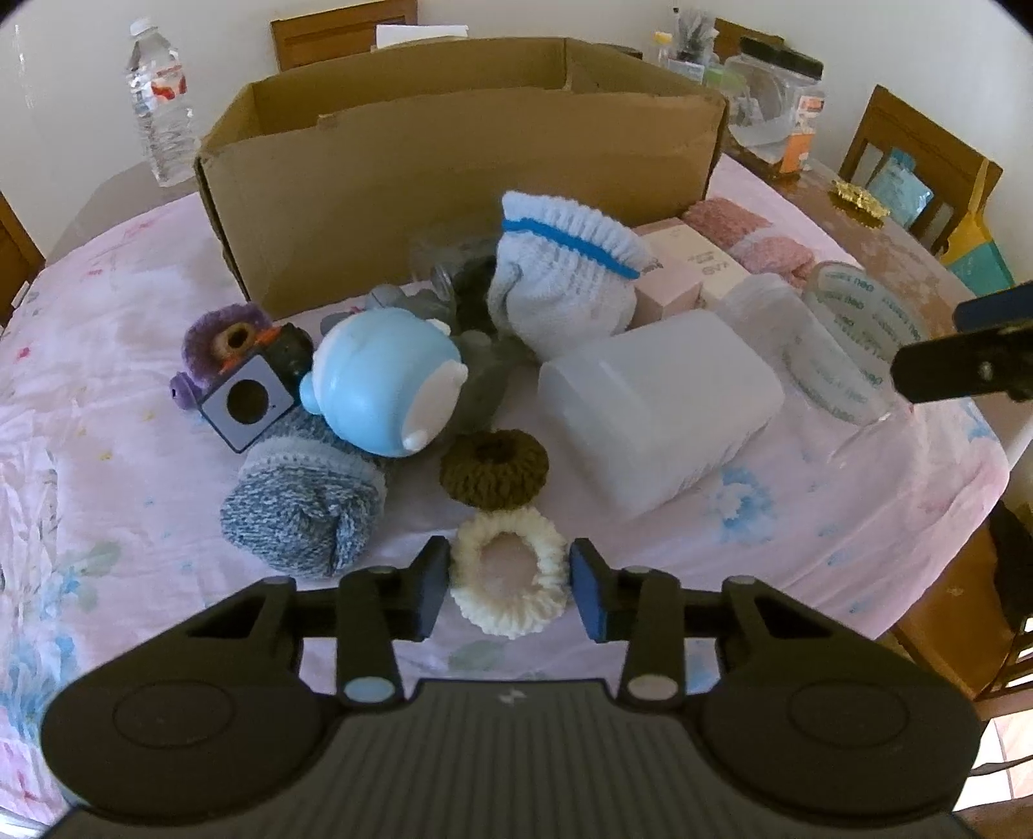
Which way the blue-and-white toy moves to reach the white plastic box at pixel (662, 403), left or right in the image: right.
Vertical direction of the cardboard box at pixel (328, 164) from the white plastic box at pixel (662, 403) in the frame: up
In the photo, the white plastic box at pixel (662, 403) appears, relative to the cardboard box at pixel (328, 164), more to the right.
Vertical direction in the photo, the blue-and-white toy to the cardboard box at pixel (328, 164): up.
